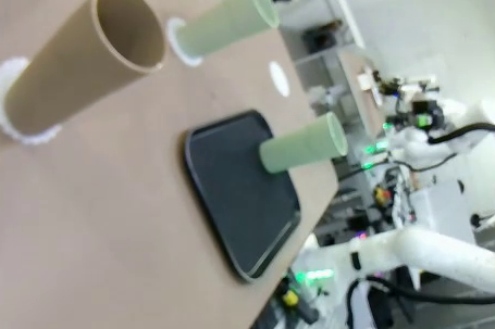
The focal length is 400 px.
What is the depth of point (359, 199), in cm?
292.9
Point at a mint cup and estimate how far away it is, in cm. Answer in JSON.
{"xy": [318, 141], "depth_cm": 73.8}
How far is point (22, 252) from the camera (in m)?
0.294
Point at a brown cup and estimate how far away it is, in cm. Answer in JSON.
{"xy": [47, 89], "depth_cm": 26.8}
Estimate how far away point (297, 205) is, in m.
0.890
